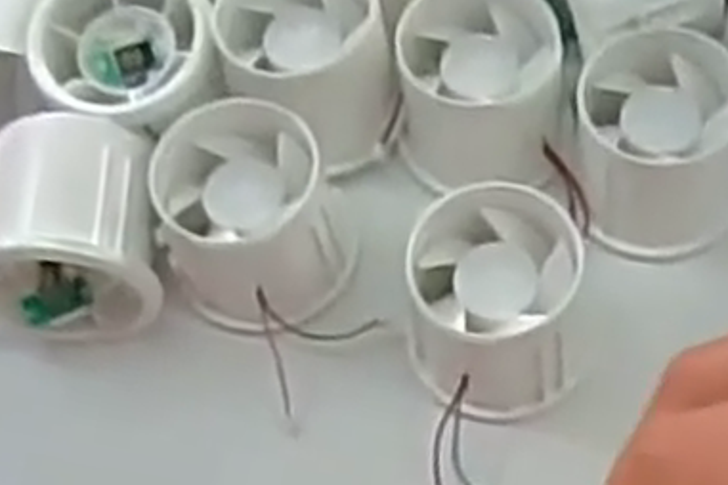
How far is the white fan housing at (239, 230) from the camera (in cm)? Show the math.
Edge pixels: (250, 97), (250, 335)
Actual size ≈ 7.3 cm
Apparent size = 335 − 97 = 238 px
Focal length ≈ 1380 px
Distance from the camera = focal length × actual size ÷ apparent size = 1380 × 7.3 ÷ 238 = 42.3 cm
